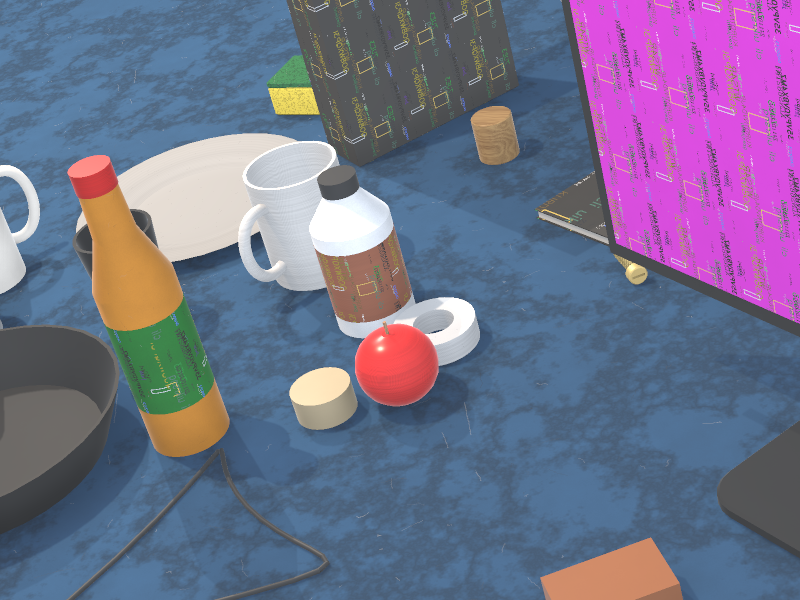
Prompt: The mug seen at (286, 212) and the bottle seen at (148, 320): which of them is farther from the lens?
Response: The mug

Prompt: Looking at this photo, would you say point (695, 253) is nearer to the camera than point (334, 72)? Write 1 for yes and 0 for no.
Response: 1

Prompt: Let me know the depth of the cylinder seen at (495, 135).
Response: 1.43 m

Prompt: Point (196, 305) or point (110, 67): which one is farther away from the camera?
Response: Point (110, 67)

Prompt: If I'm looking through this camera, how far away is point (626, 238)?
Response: 1.09 m

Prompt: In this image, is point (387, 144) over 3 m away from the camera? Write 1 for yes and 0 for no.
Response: 0

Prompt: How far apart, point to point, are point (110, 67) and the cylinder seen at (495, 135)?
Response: 0.62 m

